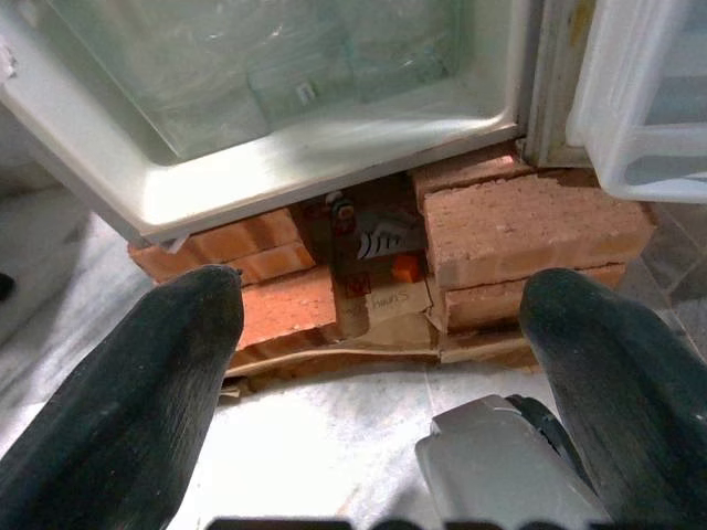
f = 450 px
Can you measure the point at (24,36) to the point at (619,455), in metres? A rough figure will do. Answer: 0.48 metres
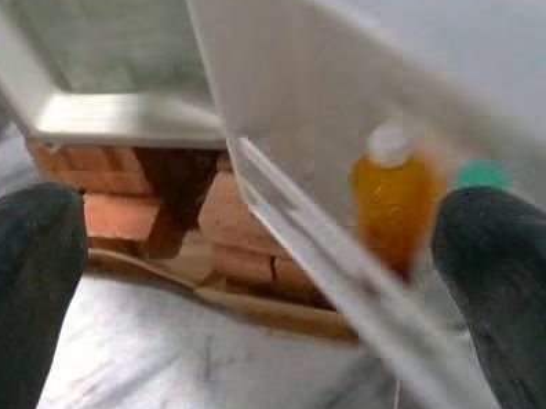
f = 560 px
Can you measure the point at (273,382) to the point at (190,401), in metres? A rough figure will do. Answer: 0.13 metres
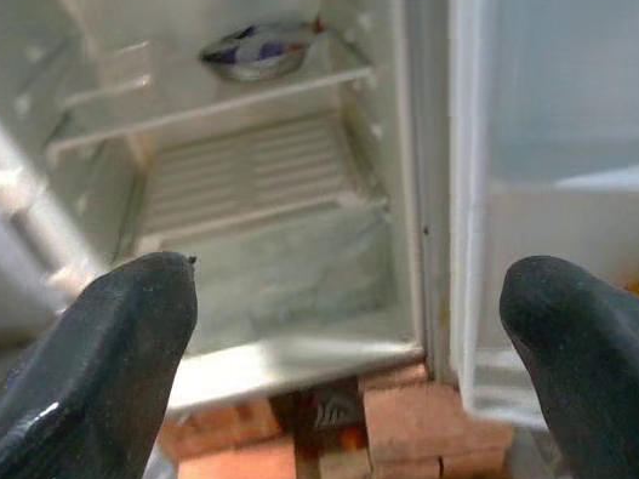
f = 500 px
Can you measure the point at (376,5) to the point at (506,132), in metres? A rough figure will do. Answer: 0.19 metres
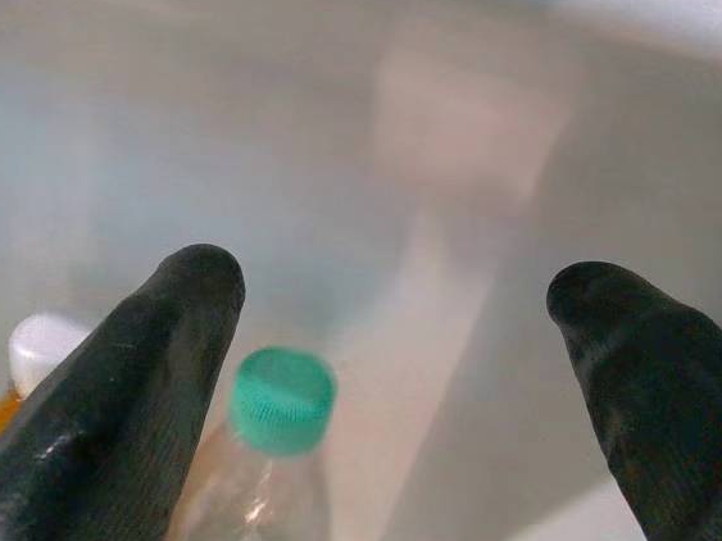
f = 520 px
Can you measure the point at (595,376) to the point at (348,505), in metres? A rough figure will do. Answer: 0.15 metres
